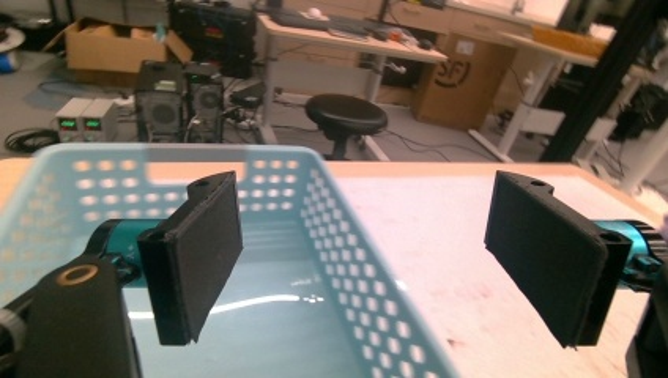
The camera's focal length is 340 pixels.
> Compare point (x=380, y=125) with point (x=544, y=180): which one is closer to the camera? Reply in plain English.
Looks like point (x=544, y=180).
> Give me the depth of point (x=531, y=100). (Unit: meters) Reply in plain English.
2.13 m or so.
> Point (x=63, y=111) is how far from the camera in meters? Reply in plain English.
About 1.42 m.
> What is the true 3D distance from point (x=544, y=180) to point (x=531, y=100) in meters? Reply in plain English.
Around 1.85 m, point to point.
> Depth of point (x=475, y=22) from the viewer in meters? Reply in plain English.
2.51 m.
